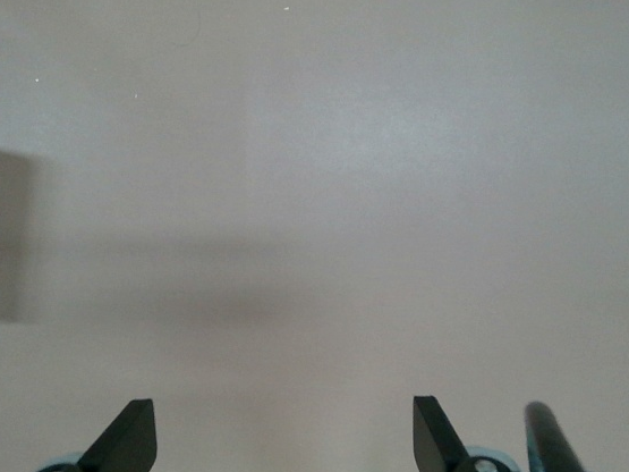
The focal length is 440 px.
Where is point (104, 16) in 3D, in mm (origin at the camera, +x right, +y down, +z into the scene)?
(-289, -303, 605)

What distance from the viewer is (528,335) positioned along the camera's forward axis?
667mm

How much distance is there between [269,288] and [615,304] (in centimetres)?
52.8

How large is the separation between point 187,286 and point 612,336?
654 millimetres

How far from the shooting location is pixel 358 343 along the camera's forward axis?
66.6cm

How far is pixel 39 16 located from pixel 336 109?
42.9cm

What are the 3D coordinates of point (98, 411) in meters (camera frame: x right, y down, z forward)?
(-0.340, 0.275, 0.677)

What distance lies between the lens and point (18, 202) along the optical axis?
25.01 inches

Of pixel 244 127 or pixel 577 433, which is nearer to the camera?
pixel 244 127

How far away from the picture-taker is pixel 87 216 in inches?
25.16

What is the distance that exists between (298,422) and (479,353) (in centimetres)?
30.2

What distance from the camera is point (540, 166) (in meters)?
0.64

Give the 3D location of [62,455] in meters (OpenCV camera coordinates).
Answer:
(-0.403, 0.351, 0.687)

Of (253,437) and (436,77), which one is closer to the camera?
(436,77)

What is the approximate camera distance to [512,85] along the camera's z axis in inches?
24.42

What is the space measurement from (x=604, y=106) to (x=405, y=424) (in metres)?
0.56

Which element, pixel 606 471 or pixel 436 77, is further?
pixel 606 471

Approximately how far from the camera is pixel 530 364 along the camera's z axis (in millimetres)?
672

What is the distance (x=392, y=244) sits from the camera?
0.65m

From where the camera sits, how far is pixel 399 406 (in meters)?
0.68

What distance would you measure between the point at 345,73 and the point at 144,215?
13.87 inches
